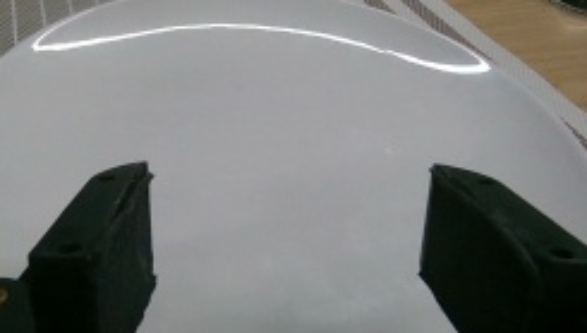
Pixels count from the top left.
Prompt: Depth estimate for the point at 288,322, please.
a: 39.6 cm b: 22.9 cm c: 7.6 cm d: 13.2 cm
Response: d

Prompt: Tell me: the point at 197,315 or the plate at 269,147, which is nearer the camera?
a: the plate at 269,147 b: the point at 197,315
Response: b

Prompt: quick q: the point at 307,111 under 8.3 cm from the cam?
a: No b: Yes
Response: a

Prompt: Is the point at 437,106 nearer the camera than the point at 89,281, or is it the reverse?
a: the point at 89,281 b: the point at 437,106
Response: a

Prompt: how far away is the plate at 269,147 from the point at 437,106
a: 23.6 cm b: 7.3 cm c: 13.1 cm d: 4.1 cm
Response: b

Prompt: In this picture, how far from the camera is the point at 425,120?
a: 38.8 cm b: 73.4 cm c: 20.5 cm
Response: c

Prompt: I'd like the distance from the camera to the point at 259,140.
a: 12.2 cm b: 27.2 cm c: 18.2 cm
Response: c

